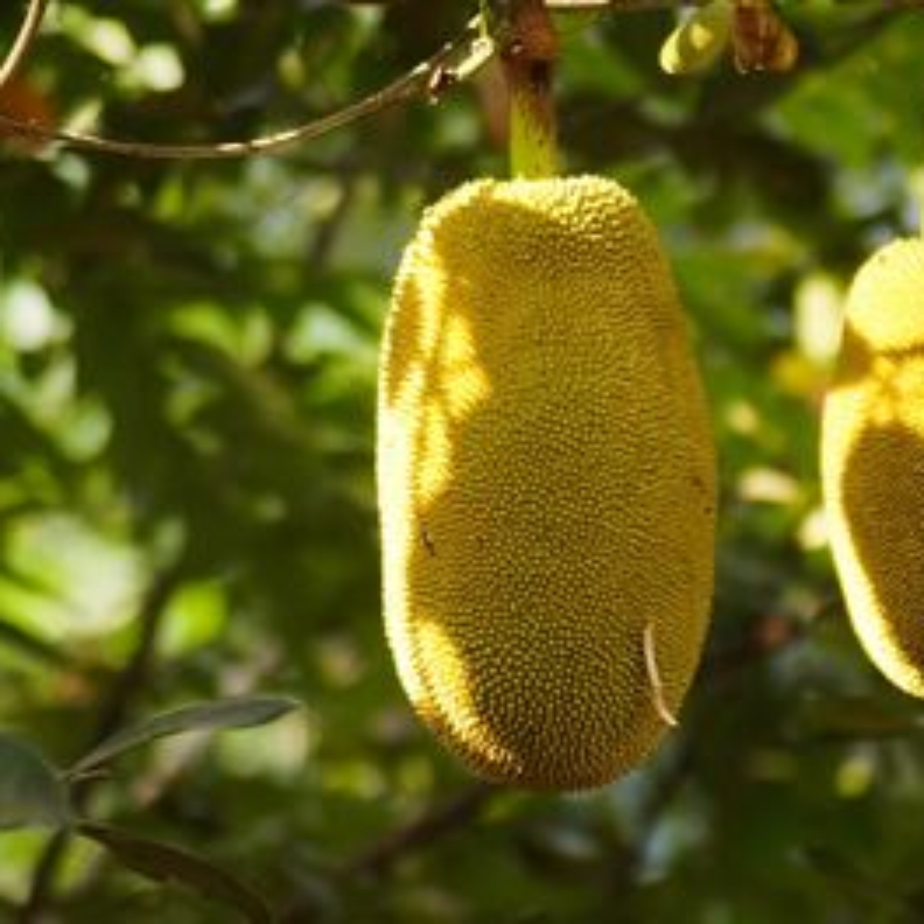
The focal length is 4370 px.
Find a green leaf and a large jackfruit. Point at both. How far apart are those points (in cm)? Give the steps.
Green leaf: pixel (187, 722), depth ~ 203.7 cm
Large jackfruit: pixel (540, 481), depth ~ 197.9 cm
Difference in the image plane ~ 20.2 cm
Depth difference = 203.7 - 197.9 = 5.8 cm
Straight-line distance = sqrt(difference in the image plane**2 + depth difference**2) = sqrt(20.2**2 + 5.8**2) = 21.0 cm
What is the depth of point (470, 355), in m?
2.02
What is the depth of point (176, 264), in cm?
301.1
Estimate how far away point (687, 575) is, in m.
2.02
